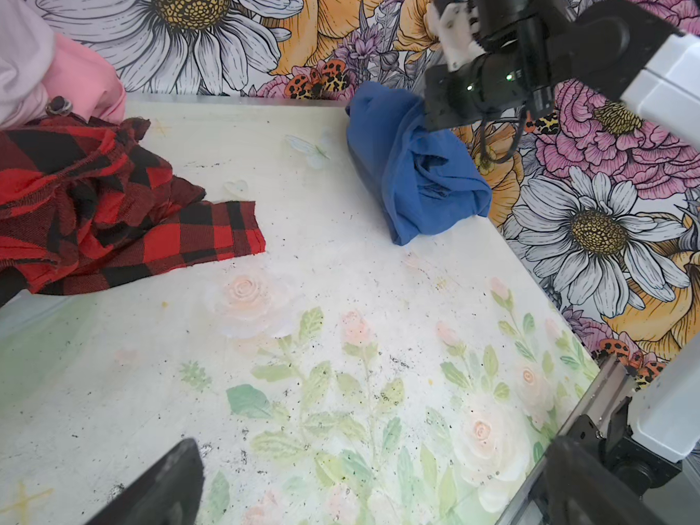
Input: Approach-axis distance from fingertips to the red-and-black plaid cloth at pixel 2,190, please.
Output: The red-and-black plaid cloth at pixel 2,190: 0.149 metres.
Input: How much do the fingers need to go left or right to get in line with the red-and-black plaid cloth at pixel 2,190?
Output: Probably 0.224 metres to the left.
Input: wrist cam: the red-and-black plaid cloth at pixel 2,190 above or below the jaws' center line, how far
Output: Around 0.028 metres up, I think.
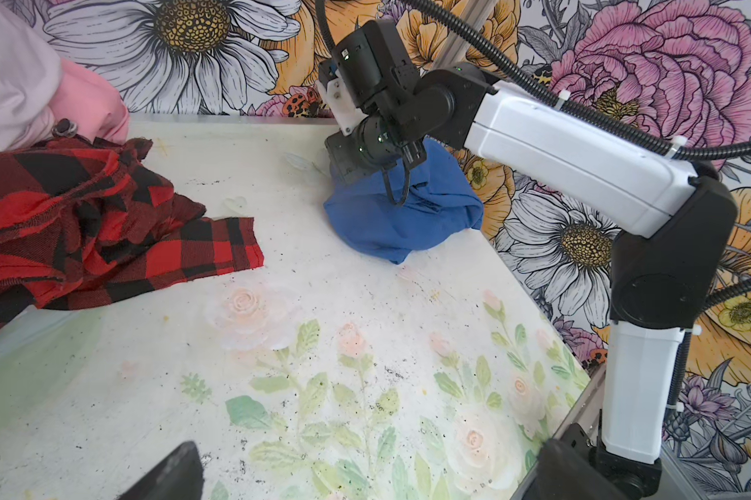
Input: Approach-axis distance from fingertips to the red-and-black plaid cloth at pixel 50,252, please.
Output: The red-and-black plaid cloth at pixel 50,252: 0.171 metres.
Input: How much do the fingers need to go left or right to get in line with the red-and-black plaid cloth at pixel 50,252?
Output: Probably 0.234 metres to the left.
